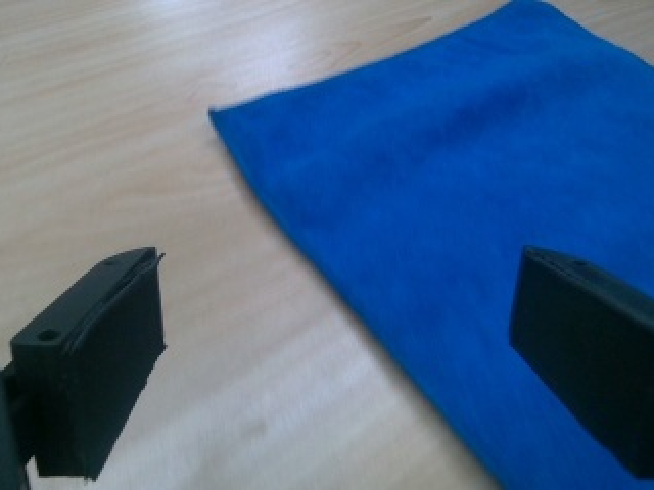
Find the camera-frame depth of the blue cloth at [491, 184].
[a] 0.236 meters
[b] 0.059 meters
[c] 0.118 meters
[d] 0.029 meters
a

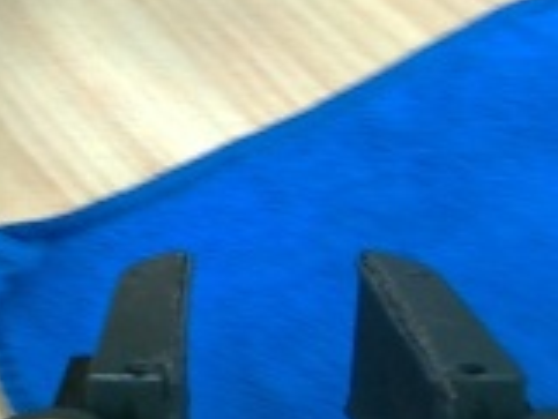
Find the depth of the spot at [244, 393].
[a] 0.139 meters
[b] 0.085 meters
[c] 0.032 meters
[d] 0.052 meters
a

